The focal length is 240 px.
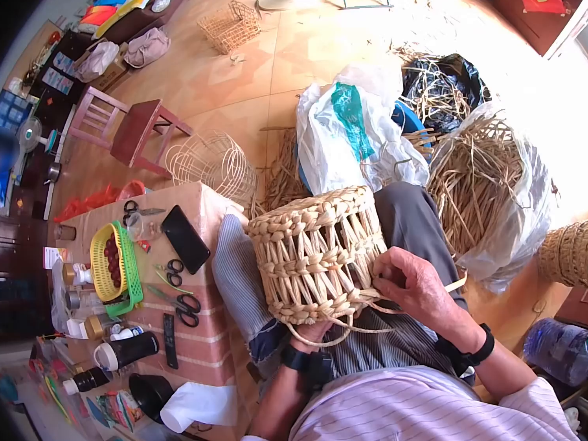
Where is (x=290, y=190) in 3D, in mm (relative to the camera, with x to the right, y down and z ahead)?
(-14, -111, 909)

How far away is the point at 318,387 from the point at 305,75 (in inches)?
46.57

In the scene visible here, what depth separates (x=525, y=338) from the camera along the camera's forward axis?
0.575m

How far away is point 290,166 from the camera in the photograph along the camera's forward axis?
0.940m

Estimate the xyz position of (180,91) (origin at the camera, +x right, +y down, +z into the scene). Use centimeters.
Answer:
(-73.1, -79.4, 122.2)

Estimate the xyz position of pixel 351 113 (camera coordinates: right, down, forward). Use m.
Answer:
(0.177, -0.349, 0.707)

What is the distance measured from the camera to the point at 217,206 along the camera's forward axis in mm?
593

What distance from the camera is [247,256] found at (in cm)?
46.8

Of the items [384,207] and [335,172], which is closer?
[384,207]

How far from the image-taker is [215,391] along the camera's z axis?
0.466m

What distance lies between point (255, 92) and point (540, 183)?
1268 mm

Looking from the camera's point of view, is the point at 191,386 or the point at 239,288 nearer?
the point at 239,288

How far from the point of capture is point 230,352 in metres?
0.554

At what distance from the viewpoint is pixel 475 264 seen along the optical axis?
61.6 cm

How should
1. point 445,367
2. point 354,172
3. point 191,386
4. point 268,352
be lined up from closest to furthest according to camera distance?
point 445,367
point 268,352
point 191,386
point 354,172

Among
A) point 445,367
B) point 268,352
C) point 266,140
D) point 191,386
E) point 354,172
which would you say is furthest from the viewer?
point 266,140

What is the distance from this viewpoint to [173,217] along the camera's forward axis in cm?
54.7

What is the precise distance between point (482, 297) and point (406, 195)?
0.692m

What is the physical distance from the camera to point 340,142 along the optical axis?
0.703 metres

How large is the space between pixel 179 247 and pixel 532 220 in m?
1.032

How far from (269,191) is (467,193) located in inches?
29.25

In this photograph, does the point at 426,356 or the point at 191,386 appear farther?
the point at 191,386

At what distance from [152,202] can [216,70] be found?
990mm
